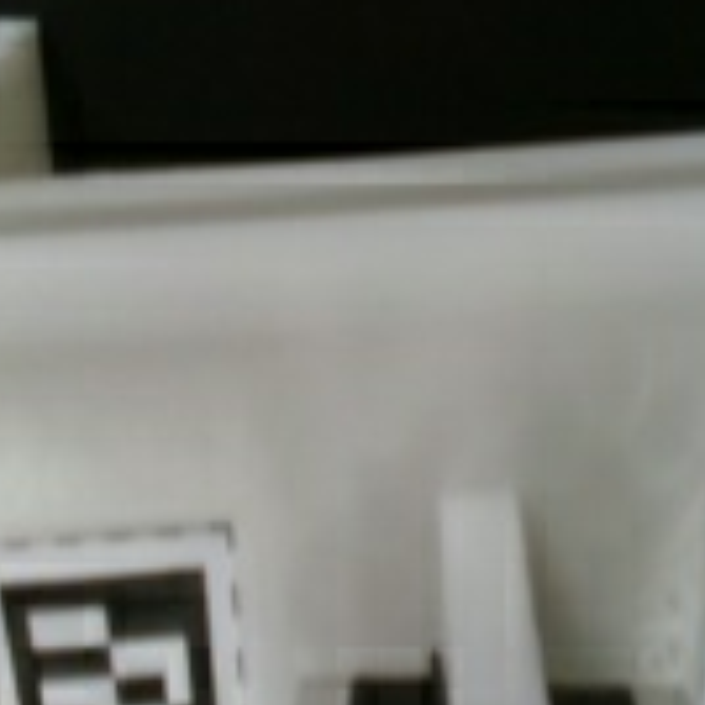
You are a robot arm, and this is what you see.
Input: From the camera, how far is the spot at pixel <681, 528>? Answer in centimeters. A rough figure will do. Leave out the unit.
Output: 11
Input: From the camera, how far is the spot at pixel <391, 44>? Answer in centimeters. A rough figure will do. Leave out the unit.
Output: 13
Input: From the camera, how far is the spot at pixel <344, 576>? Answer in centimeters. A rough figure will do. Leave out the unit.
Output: 11
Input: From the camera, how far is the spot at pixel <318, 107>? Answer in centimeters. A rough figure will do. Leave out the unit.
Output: 13
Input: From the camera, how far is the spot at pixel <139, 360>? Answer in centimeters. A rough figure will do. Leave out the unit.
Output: 10
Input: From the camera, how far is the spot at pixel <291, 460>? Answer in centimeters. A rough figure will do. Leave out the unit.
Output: 11
